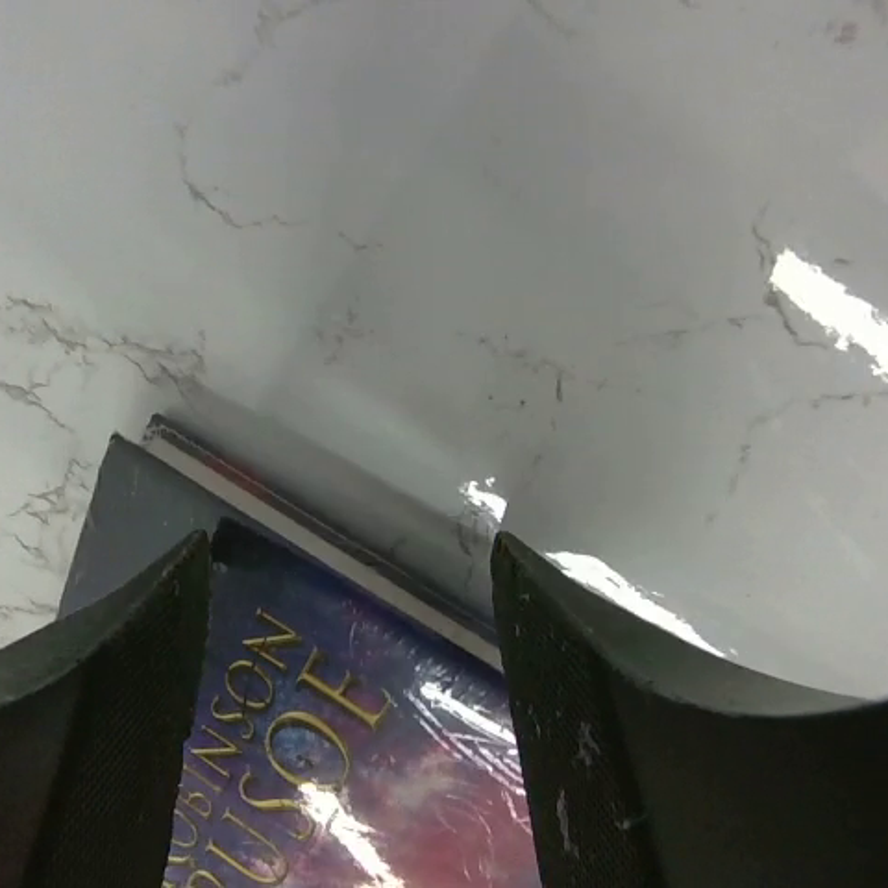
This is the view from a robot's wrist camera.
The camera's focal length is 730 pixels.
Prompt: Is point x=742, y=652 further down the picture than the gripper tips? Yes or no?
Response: yes

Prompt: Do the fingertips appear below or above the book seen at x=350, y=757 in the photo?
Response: above

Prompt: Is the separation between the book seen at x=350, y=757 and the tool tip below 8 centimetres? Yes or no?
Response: yes

